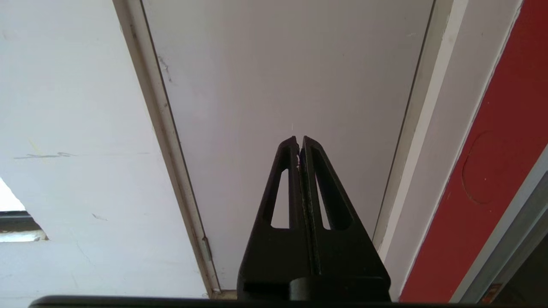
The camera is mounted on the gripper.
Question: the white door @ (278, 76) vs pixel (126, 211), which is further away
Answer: pixel (126, 211)

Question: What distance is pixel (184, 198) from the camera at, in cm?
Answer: 74.6 centimetres

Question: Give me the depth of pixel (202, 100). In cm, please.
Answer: 58.5 centimetres

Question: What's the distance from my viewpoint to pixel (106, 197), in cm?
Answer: 71.2 centimetres

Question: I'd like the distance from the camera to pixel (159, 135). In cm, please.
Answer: 61.1 centimetres

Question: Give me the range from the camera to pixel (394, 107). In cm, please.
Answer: 59.5 centimetres

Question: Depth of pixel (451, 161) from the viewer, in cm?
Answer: 62.3 centimetres

